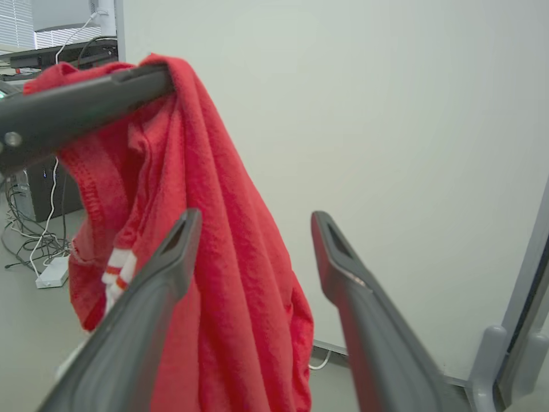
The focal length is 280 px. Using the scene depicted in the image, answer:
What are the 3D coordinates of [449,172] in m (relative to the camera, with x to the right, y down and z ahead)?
(0.340, -0.065, 0.557)

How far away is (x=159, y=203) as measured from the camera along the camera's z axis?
10.1cm

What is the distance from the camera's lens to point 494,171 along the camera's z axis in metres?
0.532

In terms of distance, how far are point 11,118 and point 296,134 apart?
58.3cm

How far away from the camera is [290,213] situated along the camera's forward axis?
0.685 meters

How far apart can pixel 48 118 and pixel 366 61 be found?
587 millimetres

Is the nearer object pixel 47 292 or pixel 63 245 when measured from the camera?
pixel 47 292

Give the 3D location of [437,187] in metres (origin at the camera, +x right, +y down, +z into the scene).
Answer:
(0.324, -0.036, 0.571)

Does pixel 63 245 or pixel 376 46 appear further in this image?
pixel 63 245

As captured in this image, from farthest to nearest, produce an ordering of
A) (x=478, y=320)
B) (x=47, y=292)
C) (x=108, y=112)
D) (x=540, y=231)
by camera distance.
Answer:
(x=47, y=292)
(x=478, y=320)
(x=540, y=231)
(x=108, y=112)

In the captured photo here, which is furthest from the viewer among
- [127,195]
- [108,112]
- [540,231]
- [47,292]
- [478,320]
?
[47,292]

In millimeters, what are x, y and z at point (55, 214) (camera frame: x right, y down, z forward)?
(-1320, 54, 1586)

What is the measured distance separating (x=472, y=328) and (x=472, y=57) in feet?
1.807

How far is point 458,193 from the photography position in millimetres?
561

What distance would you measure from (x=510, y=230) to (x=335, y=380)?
536 mm

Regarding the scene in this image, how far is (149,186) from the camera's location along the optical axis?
0.349ft

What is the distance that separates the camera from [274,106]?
63.0cm

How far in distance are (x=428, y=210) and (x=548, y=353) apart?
400 mm

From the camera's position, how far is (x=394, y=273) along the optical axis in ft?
2.111

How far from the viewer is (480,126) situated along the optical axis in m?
0.520

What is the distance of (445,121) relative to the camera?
535 mm

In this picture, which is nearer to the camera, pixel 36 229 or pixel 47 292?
pixel 47 292

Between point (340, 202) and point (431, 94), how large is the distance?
0.273 metres
